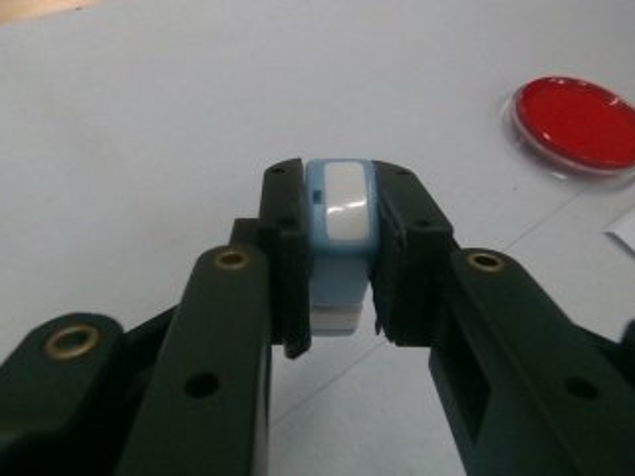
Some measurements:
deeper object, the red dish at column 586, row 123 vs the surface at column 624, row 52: the surface at column 624, row 52
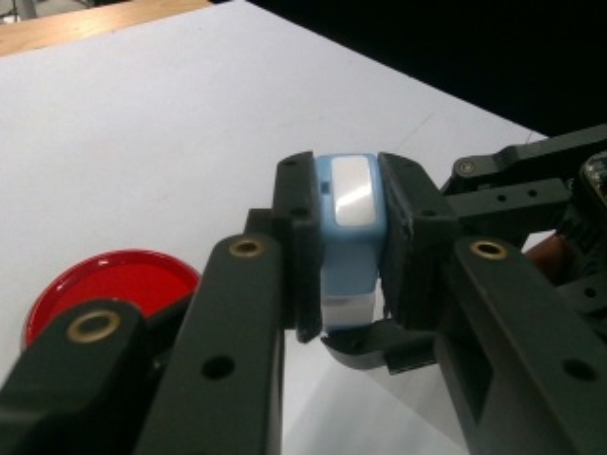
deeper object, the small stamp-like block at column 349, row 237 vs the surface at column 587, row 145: the surface at column 587, row 145
